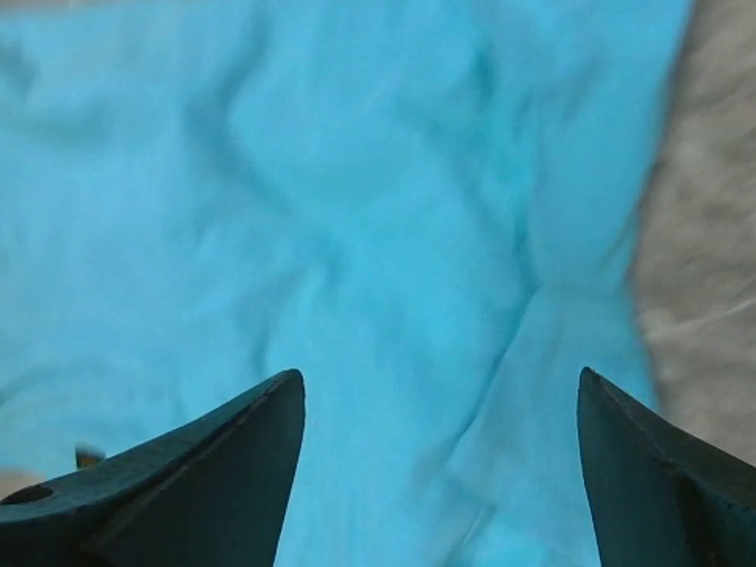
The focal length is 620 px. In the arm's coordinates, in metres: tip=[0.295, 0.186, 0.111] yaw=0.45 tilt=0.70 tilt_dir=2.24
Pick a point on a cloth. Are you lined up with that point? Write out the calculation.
Cloth: at (358, 164)
Where the gripper would land if lowered straight down: (493, 311)
Offset right in the image ≈ -0.054 m
Offset up in the image ≈ 0.057 m
Image right, in the arm's axes = (cos(yaw), sin(yaw)) = (cos(0.45), sin(0.45)) = (0.900, 0.435)
Image up, in the arm's axes = (-sin(yaw), cos(yaw)) = (-0.435, 0.900)
Move = offset right × image right + offset up × image up = -0.054 × (0.900, 0.435) + 0.057 × (-0.435, 0.900) = (-0.073, 0.028) m
Goal = tip + move = (0.295, 0.186) + (-0.073, 0.028) = (0.222, 0.214) m
Length of the move = √((-0.073)² + 0.028²) = 0.078 m
Lined up (within 0.02 m)? 0.078 ≥ 0.02, so no
